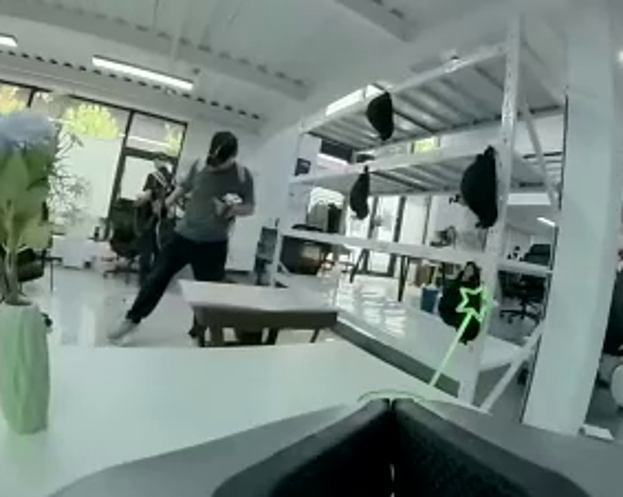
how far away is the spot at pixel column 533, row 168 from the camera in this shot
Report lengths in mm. 1194 millimeters or so.
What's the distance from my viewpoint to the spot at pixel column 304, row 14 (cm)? Somewhere near 281.0 centimeters.
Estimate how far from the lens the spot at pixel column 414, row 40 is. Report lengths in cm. Estimated at 260.7 centimeters.
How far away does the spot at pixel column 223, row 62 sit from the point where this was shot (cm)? Somewhere near 394.8 centimeters.
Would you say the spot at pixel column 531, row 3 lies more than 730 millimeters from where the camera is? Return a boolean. true
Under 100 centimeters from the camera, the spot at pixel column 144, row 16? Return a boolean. false
